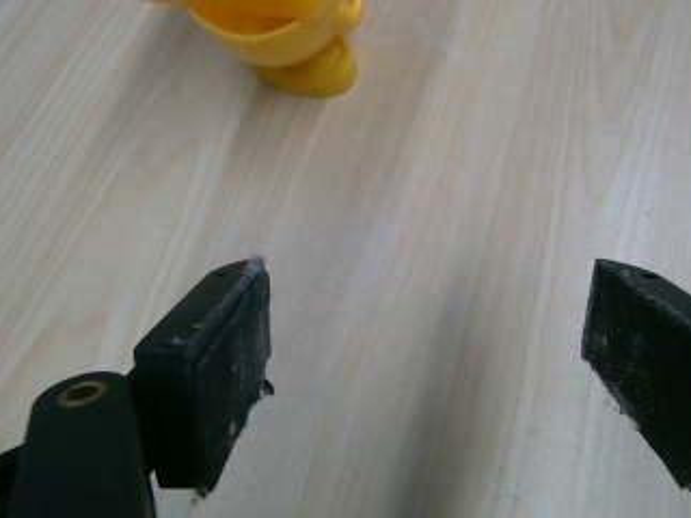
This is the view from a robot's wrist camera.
- quick q: the spot at pixel <385, 439> under 400mm from the cam?
= yes
- Guess how far the spot at pixel <333, 24> is from the lens. (Unit: mm)
= 162
- What's the distance to the spot at pixel <534, 480> from the camera position in mm?
= 148
